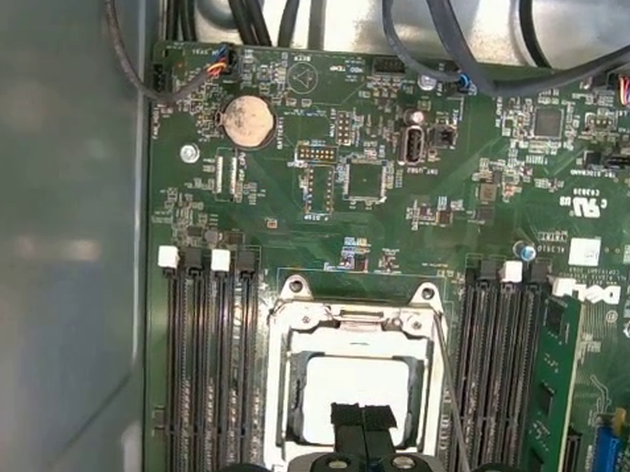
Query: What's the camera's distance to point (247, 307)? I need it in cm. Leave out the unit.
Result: 22.4
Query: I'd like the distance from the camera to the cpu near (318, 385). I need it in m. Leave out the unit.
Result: 0.222
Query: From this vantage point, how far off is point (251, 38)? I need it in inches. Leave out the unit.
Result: 8.6
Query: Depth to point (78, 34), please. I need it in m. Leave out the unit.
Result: 0.155
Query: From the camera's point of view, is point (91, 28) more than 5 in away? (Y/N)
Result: Y
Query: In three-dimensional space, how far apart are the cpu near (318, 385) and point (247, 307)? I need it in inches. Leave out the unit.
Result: 1.8
